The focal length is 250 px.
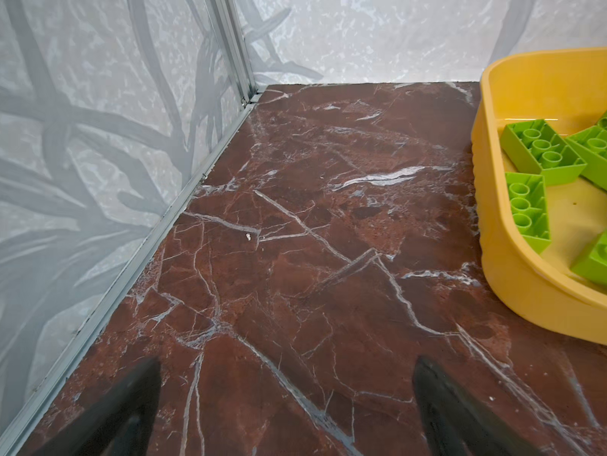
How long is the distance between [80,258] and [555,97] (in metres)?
0.527

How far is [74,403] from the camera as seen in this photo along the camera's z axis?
19.2 cm

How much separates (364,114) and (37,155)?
36.8cm

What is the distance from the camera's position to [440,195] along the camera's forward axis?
259 mm

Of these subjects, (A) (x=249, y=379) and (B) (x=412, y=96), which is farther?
(B) (x=412, y=96)

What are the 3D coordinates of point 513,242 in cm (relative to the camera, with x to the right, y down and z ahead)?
(11.7, 0.8, 15.2)

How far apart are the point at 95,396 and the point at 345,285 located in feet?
0.716

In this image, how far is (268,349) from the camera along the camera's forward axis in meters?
0.199

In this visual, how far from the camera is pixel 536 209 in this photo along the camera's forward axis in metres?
0.210

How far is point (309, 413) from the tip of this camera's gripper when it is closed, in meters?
0.104

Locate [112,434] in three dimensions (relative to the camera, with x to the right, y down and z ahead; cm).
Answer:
(-5.3, 5.3, 6.7)

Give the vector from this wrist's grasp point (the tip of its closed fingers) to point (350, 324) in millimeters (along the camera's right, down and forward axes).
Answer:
(43, 19, 108)

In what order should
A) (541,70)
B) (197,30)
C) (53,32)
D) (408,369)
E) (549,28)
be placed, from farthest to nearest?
1. (197,30)
2. (549,28)
3. (541,70)
4. (53,32)
5. (408,369)

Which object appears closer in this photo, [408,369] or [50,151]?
[408,369]

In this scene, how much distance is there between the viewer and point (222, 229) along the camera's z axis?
0.900ft

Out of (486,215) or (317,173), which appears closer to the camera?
(486,215)

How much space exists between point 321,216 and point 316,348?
4.69 inches

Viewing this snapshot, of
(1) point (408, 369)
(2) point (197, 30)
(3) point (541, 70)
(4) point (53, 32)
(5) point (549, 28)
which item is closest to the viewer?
(1) point (408, 369)

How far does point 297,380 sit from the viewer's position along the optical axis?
18.5 centimetres

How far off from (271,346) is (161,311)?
11.1 cm

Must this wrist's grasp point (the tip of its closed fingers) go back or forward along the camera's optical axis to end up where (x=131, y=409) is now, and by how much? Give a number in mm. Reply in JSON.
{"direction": "back", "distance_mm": 19}

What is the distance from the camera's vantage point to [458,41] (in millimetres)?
358

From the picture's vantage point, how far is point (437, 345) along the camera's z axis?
0.187 meters

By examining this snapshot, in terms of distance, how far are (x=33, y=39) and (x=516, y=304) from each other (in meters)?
0.434

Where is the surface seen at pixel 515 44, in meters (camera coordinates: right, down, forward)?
(0.268, -0.219, 0.345)

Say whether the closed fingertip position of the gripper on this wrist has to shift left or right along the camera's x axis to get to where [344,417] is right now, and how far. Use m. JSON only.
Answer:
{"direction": "right", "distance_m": 0.033}

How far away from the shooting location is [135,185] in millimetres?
323
